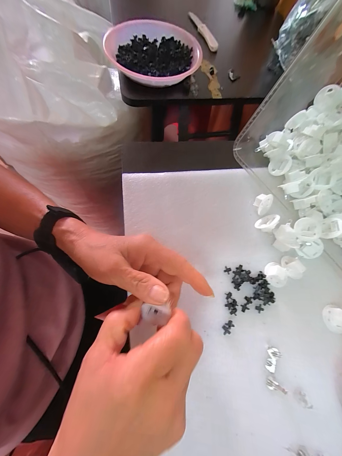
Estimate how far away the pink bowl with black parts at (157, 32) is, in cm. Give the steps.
Edge pixels: (104, 53), (202, 53)
True size ≈ 19.8 cm
Size in pixels = 202 − 104 = 98 px
Focal length ≈ 180 px
Depth = focal length × true size / size in pixels = 180 × 19.8 / 98 = 36.4 cm
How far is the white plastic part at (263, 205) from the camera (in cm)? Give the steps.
Edge pixels: (262, 193), (262, 215)
True size ≈ 3.4 cm
Size in pixels = 215 − 193 = 22 px
Depth = focal length × true size / size in pixels = 180 × 3.4 / 22 = 27.8 cm
